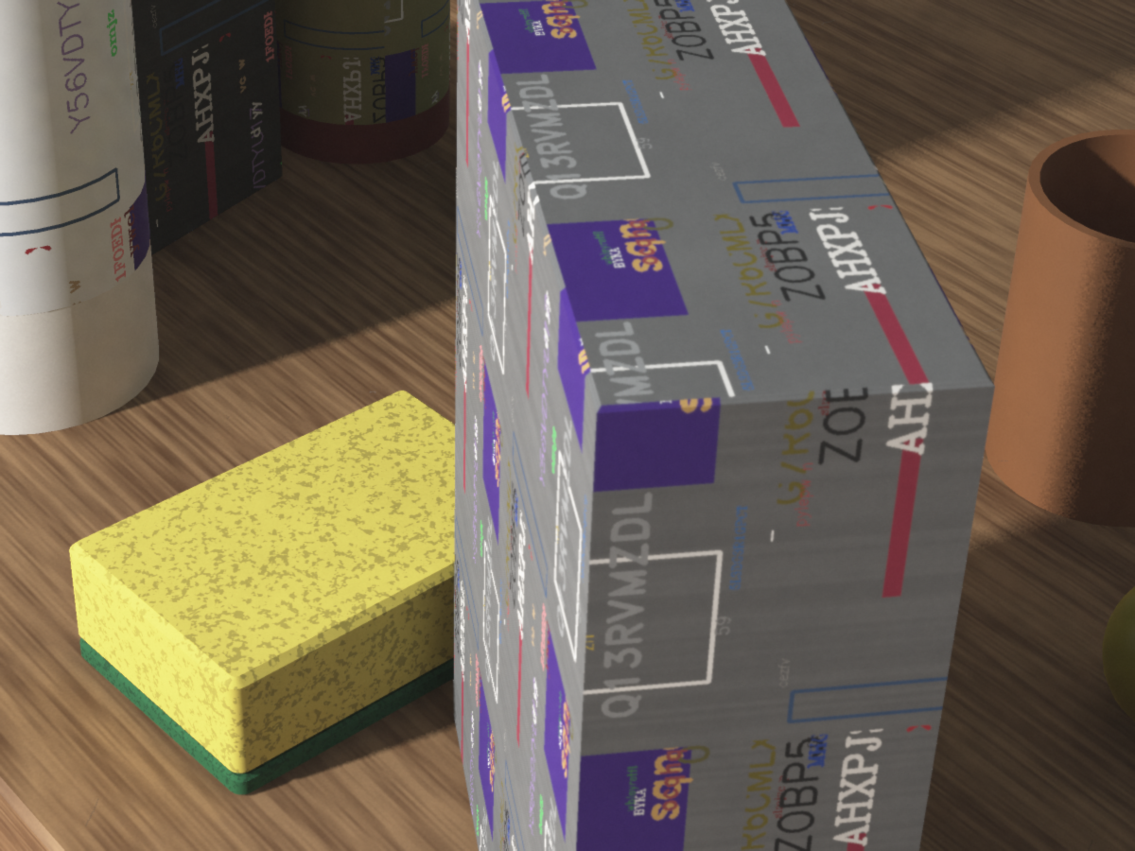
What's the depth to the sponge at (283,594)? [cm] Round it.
57 centimeters

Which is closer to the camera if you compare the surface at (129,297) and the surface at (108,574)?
the surface at (108,574)

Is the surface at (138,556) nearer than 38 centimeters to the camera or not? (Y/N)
N

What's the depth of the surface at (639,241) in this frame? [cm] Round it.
38 centimeters

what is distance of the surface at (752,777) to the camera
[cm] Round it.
39 centimeters

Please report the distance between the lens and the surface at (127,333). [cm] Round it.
68 centimeters

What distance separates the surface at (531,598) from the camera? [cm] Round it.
43 centimeters

